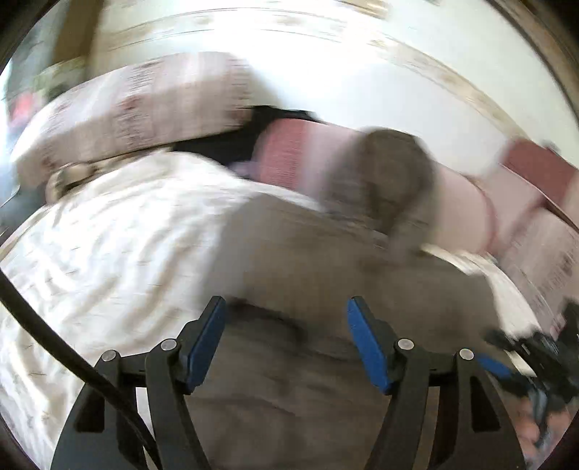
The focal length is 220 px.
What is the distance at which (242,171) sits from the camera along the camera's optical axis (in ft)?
1.687

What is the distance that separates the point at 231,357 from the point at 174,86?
496 mm

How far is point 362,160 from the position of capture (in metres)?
0.358

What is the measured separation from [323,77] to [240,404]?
31.28 inches

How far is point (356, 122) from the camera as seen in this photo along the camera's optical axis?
2.103 ft

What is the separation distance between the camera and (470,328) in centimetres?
22.2

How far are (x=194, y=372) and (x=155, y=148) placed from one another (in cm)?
53.0

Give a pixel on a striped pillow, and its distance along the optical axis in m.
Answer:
(145, 104), 0.330 m

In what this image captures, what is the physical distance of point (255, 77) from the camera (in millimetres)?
572

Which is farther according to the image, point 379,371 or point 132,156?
point 132,156

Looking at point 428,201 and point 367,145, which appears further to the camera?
point 428,201

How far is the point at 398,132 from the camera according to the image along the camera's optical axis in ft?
1.210

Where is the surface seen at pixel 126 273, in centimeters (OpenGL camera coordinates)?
(-22.0, -4.4, -24.2)

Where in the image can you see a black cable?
(54, 344)

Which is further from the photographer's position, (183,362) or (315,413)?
(315,413)

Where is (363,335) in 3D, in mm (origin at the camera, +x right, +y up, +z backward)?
(33, -41, -88)

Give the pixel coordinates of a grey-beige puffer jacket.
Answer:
(308, 252)

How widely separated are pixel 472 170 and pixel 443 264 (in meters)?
0.623

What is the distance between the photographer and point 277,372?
0.580ft

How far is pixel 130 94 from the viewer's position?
0.309 meters
